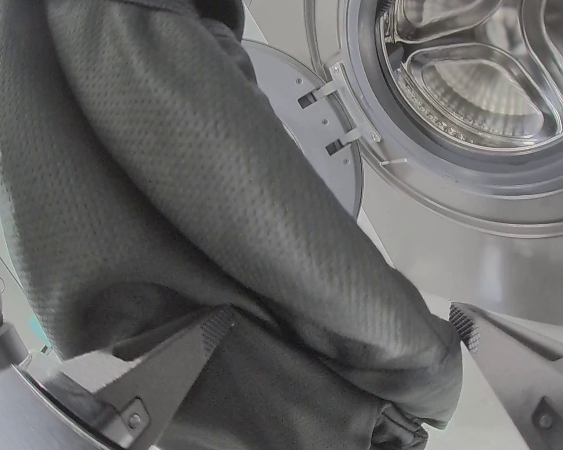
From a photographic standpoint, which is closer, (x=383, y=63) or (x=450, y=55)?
(x=383, y=63)

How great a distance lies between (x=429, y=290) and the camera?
460 mm

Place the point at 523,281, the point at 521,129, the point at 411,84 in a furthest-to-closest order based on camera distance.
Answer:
1. the point at 411,84
2. the point at 521,129
3. the point at 523,281

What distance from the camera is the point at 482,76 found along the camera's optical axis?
0.304m

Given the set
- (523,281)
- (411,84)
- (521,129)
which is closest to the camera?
(523,281)

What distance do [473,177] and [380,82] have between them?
0.184 meters

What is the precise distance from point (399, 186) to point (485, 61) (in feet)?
1.088

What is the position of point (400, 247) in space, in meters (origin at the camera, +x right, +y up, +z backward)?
(0.240, -0.053, -0.444)

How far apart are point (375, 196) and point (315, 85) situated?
0.729ft

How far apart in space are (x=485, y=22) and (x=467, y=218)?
1.241 feet

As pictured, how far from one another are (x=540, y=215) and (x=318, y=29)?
1.278ft

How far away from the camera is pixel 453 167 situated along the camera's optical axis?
243 mm

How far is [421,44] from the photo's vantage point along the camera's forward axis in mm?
362

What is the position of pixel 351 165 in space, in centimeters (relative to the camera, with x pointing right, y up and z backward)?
(10.1, 8.6, -32.4)

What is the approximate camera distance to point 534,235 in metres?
0.187

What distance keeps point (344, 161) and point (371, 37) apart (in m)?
0.181

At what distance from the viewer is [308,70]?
11.35 inches

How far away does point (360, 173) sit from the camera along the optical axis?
1.115 feet

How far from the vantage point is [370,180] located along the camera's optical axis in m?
0.380

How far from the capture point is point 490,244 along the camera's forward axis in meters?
0.255

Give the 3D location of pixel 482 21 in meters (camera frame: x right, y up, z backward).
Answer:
(0.351, 0.367, -0.223)

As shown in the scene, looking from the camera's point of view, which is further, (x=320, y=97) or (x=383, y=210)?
(x=383, y=210)
